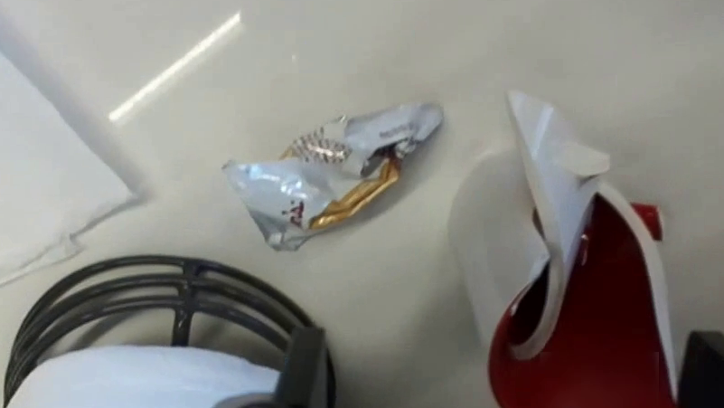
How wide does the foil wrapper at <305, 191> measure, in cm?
Around 3.8cm.
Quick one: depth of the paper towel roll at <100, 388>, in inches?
Around 10.1in.
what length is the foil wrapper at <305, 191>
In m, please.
Around 0.078m.
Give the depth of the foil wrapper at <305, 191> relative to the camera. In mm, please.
Around 266mm.
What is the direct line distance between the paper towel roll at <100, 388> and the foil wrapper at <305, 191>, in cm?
Around 11.0cm.
